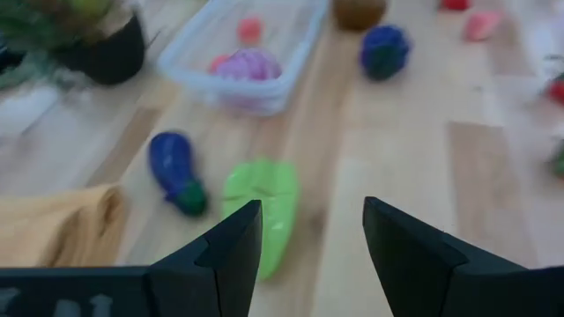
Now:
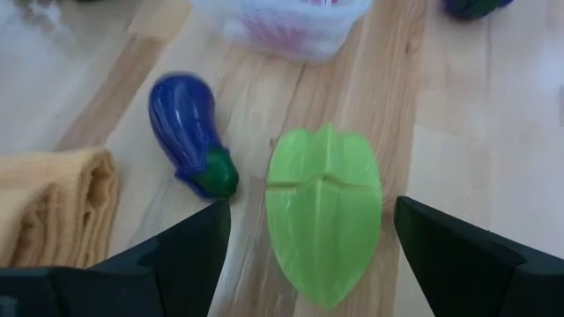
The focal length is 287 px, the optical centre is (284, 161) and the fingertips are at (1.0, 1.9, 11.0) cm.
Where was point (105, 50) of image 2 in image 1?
[120, 119]
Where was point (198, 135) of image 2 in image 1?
[181, 172]
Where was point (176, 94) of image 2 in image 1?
[166, 145]
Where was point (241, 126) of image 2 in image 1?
[214, 164]
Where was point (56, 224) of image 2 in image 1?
[83, 235]
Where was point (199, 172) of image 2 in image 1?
[181, 196]
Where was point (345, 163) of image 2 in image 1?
[275, 180]
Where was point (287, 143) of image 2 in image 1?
[236, 172]
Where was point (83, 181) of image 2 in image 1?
[102, 205]
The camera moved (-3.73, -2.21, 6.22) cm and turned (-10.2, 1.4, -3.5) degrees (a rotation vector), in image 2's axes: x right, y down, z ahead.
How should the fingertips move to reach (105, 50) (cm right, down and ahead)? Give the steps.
Same point in image 1: (120, 119)
Lens distortion: small
With the camera's turn undone = (120, 119) rotated by (10.2, -1.4, 3.5) degrees = (107, 53)
Disparity in y = 53 - 50 = 3 px, too small to triangulate
Depth ≈ 20.3 cm
Right of the camera ≈ -12.9 cm
Down from the camera ≈ -8.0 cm
Offset = (right, down, depth) - fingertips = (-12.9, -8.0, 20.3) - (1.0, 1.9, 11.0) = (-13.9, -9.9, 9.3) cm
Between the fingers? no
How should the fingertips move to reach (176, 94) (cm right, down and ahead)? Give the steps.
Same point in image 1: (166, 145)
Lens distortion: small
With the camera's turn undone = (166, 145) rotated by (10.2, -1.4, 3.5) degrees = (157, 84)
Disparity in x = 157 - 176 = -19 px
Pixels from centre = 157 - 284 = -127 px
Depth = (focal length × move right - pixels from centre × move ahead) / disparity = (287 × (-3.73) - (-127) × 6.22) / (-19) = (-1070.51 - (-789.94)) / (-19) = -280.57 / (-19) = 14.8 cm
Right of the camera = (x - centre x) × depth / focal length = (176 - 284) × 14.8 / 287 = -5.6 cm
Down from the camera = (y - centre y) × depth / focal length = (94 - 161) × 14.8 / 287 = -3.5 cm
Offset = (right, down, depth) - fingertips = (-5.6, -3.5, 14.8) - (1.0, 1.9, 11.0) = (-6.6, -5.4, 3.8) cm
Between the fingers? no
